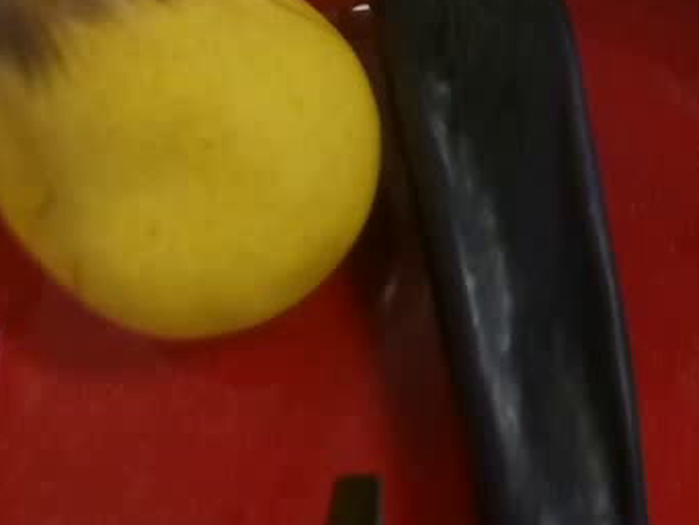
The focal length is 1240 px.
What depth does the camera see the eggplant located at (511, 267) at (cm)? 23.6 centimeters, roughly.
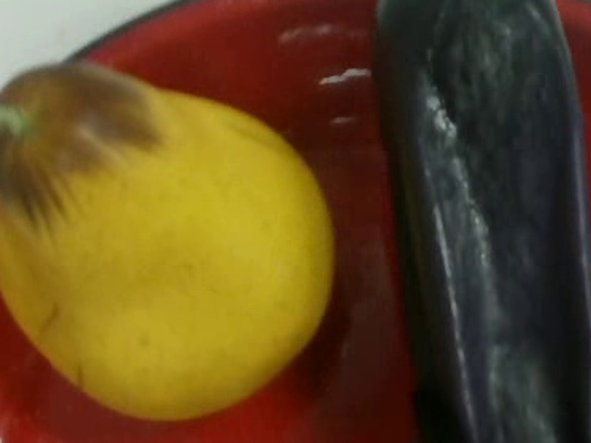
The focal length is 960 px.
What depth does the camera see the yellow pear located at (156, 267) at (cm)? 19.5 centimeters, roughly.
